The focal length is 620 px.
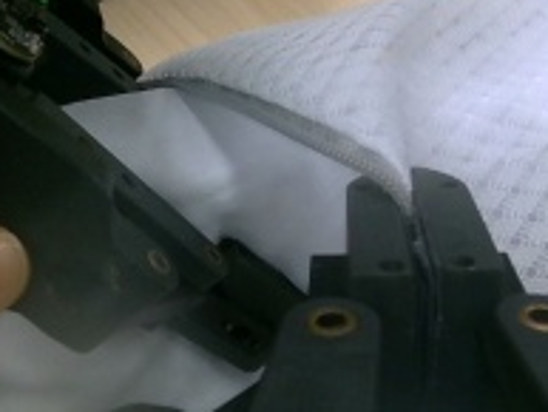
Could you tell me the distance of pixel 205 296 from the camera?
129 millimetres

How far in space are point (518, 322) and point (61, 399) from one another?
0.297ft

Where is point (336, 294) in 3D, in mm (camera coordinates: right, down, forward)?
(9, 12, 85)

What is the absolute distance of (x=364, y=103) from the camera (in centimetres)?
12.2

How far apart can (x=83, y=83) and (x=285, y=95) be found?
4.7 cm

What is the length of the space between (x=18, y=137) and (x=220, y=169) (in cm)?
4.3

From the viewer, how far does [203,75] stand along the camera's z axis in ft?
0.465

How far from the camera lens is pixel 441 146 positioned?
15.3 cm

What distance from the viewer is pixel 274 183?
127mm

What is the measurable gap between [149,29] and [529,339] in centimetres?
28.5

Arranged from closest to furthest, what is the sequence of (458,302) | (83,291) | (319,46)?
(458,302) → (83,291) → (319,46)

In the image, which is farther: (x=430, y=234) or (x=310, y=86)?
(x=310, y=86)

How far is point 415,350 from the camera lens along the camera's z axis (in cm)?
8.0

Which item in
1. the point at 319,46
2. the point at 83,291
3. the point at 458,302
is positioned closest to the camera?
the point at 458,302

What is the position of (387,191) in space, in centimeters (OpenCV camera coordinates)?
(2.0, -0.2, 10.5)

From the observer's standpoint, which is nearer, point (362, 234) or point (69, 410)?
point (362, 234)

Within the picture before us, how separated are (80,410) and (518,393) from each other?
90mm

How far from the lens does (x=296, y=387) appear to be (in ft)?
0.200

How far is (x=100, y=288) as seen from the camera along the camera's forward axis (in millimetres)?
115

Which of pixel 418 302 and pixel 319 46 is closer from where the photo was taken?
pixel 418 302

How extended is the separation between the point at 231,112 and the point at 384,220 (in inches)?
2.11

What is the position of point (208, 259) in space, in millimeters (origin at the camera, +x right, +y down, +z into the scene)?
(-13, 11, 130)

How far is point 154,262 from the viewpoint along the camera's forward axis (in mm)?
118
